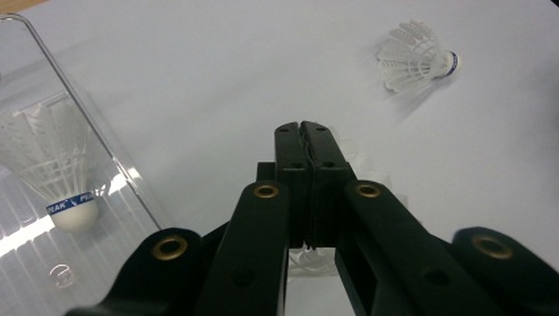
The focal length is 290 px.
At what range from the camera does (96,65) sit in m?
0.243

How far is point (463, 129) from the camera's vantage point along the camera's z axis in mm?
290

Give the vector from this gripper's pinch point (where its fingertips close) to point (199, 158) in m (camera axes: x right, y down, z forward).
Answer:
(-0.075, -0.002, 0.121)

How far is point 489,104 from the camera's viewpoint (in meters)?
0.308

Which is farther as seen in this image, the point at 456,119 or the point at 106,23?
the point at 456,119

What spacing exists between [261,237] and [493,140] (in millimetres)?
324

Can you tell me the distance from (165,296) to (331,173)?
0.055 m

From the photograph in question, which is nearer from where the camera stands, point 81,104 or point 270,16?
point 81,104

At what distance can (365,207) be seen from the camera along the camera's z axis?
7.3cm

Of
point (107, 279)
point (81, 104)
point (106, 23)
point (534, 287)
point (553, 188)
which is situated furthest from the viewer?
point (553, 188)

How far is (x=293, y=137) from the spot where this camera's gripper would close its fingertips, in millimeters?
11

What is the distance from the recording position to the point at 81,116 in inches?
7.28

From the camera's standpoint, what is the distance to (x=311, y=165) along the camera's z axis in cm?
9.2

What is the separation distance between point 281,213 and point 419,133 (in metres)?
0.252

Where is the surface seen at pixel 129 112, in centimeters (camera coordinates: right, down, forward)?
(-12.3, -3.8, 23.5)

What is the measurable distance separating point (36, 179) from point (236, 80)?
0.164 m

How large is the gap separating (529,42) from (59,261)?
529 millimetres

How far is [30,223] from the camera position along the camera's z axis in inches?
7.78

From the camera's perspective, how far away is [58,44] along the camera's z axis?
9.57 inches

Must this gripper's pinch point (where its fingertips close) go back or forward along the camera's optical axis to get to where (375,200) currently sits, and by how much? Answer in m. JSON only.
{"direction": "back", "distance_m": 0.036}

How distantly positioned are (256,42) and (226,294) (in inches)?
10.54

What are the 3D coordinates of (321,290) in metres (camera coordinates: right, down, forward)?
(0.032, 0.101, 0.217)

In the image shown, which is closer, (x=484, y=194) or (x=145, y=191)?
(x=145, y=191)

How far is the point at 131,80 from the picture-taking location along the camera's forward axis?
244 mm

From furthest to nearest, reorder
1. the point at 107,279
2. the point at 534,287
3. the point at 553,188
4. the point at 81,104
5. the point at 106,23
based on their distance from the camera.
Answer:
the point at 553,188 → the point at 106,23 → the point at 81,104 → the point at 107,279 → the point at 534,287

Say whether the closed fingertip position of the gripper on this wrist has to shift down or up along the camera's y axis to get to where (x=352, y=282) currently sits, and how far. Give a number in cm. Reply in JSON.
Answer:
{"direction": "down", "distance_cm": 3.0}

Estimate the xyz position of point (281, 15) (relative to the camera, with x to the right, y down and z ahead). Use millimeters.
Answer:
(2, -149, 296)
